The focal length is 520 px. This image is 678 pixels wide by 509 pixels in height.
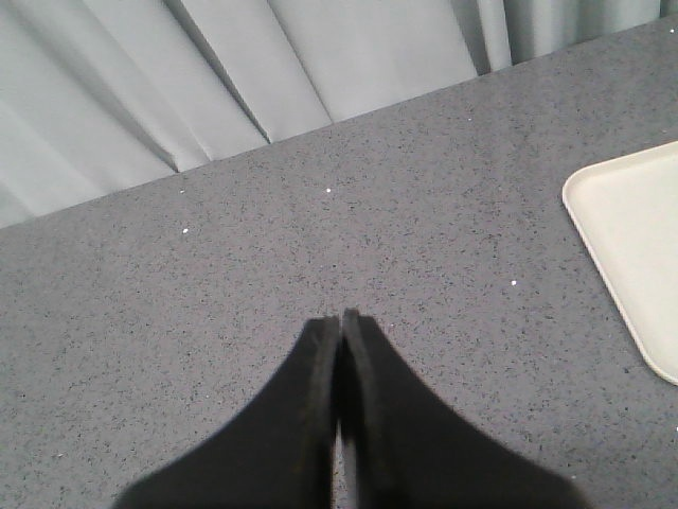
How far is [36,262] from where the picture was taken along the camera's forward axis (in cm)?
70.1

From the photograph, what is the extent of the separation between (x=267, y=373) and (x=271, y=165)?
0.287 metres

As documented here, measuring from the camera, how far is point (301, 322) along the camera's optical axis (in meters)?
0.501

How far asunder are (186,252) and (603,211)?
17.47 inches

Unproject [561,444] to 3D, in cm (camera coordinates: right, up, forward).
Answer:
(15.4, -14.8, 36.3)

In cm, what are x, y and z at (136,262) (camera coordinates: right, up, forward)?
(-24.7, -3.8, 63.4)

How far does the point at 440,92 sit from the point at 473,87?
4.0 cm

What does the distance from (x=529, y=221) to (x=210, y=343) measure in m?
0.332

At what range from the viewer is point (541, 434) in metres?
0.372

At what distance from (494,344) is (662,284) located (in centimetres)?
13.7

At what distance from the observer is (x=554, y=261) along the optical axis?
453 mm

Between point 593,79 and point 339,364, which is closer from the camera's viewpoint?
point 339,364

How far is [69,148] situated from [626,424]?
0.677 meters

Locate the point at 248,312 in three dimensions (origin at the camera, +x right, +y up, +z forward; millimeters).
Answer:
(-93, -83, 530)

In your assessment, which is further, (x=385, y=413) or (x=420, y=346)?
(x=420, y=346)

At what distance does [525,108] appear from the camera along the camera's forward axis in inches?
22.99

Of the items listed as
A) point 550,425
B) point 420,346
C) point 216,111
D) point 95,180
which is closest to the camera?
point 550,425

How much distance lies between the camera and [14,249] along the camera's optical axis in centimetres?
73.6

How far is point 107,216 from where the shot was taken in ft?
2.335

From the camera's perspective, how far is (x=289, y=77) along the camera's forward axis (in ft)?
2.032

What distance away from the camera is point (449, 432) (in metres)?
0.072

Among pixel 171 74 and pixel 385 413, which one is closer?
pixel 385 413

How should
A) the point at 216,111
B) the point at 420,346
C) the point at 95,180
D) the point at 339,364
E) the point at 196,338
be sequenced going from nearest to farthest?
1. the point at 339,364
2. the point at 420,346
3. the point at 196,338
4. the point at 216,111
5. the point at 95,180
